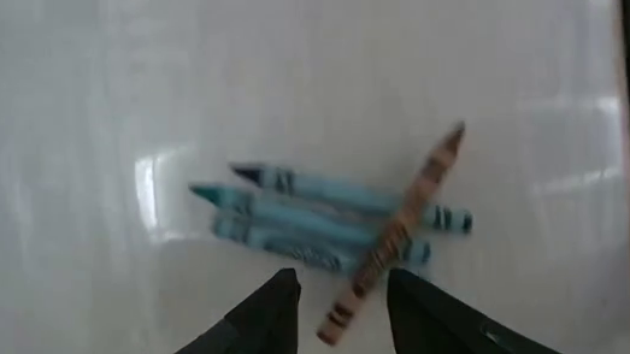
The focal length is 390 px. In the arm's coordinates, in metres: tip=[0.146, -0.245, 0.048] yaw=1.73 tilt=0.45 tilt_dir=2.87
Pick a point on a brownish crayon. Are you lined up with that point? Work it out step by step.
Brownish crayon: pixel (393, 235)
Going straight down, the gripper lands at: (331, 283)
Offset right in the picture ≈ 0.017 m
Offset up in the picture ≈ 0.015 m
Picture right, in the arm's axes = (cos(yaw), sin(yaw)) = (cos(1.73), sin(1.73)) = (-0.159, 0.987)
Picture up, in the arm's axes = (-sin(yaw), cos(yaw)) = (-0.987, -0.159)
Move = offset right · picture right + offset up · picture up = 0.017 · (-0.159, 0.987) + 0.015 · (-0.987, -0.159) = (-0.018, 0.014) m
Goal = tip + move = (0.146, -0.245) + (-0.018, 0.014) = (0.128, -0.231) m
Length of the move = √((-0.018)² + 0.014²) = 0.023 m
Lined up (within 0.02 m)? 0.023 ≥ 0.02, so no
